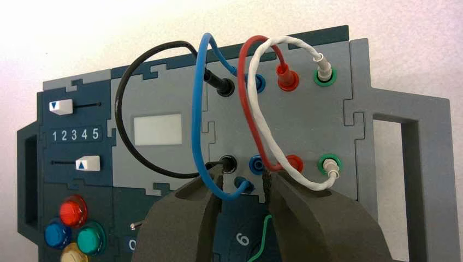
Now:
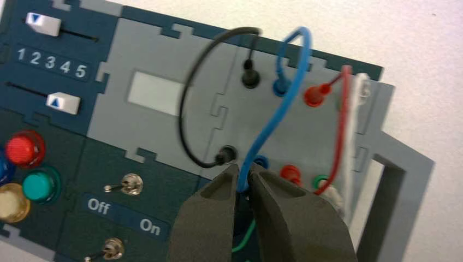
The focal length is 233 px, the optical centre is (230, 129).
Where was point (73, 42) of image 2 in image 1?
[85, 112]
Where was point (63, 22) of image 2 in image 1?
[73, 100]
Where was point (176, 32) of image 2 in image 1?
[154, 73]
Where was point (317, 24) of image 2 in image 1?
[292, 15]
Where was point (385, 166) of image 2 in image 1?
[400, 123]
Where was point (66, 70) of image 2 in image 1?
[85, 137]
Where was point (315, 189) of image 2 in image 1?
[323, 171]
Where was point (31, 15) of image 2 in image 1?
[51, 103]
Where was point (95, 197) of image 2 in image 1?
[133, 238]
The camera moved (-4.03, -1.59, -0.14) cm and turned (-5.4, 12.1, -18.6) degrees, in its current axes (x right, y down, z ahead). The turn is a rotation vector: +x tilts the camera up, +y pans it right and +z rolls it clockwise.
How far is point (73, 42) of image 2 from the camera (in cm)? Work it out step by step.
Match in image 1: (85, 112)
Lens distortion: small
Corrected for the turn = (85, 112) rotated by (5.4, -12.1, 18.6) degrees = (22, 21)
Disparity in x = 22 - 73 = -51 px
Pixels from centre = 22 - 230 = -208 px
Depth = (focal length * move right - pixels from centre * move ahead) / disparity = (233 * (-4.03) - (-208) * (-0.14)) / (-51) = (-938.99 - 29.12) / (-51) = -968.11 / (-51) = 19.0 cm
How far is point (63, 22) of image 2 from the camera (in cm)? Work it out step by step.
Match in image 1: (73, 100)
Lens distortion: small
Corrected for the turn = (73, 100) rotated by (5.4, -12.1, 18.6) degrees = (9, 1)
Disparity in x = 9 - 63 = -54 px
Pixels from centre = 9 - 230 = -221 px
Depth = (focal length * move right - pixels from centre * move ahead) / disparity = (233 * (-4.03) - (-221) * (-0.14)) / (-54) = (-938.99 - 30.94) / (-54) = -969.93 / (-54) = 18.0 cm
